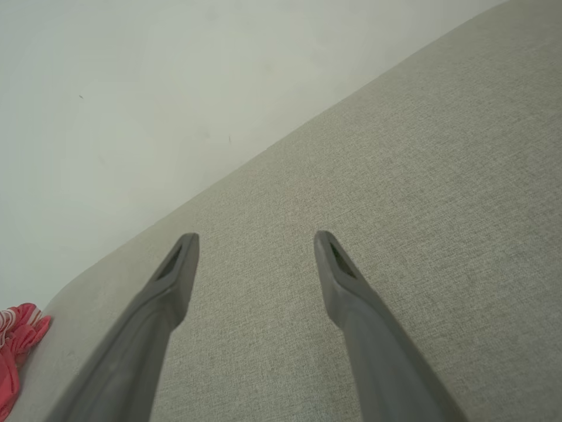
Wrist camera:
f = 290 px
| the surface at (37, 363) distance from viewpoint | 39 cm |
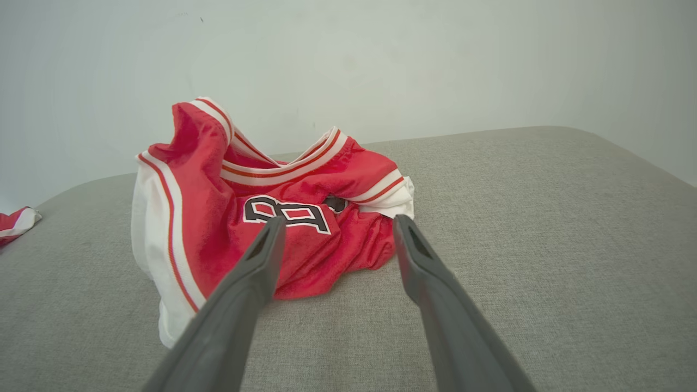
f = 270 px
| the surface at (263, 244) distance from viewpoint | 10 cm |
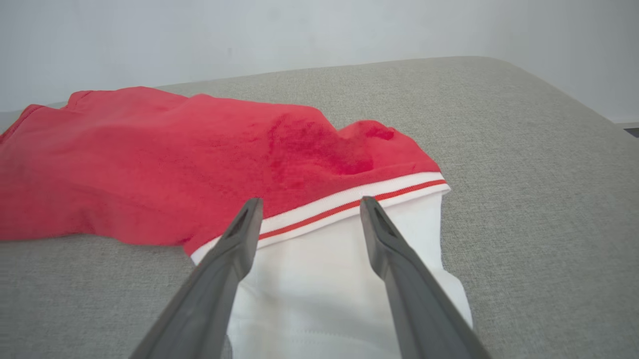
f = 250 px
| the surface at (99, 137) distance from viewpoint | 18 cm |
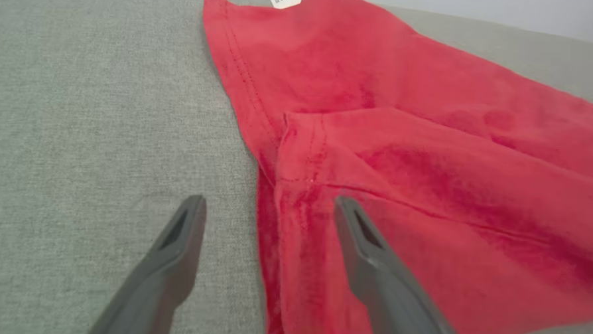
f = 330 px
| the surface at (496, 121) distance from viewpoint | 20 cm |
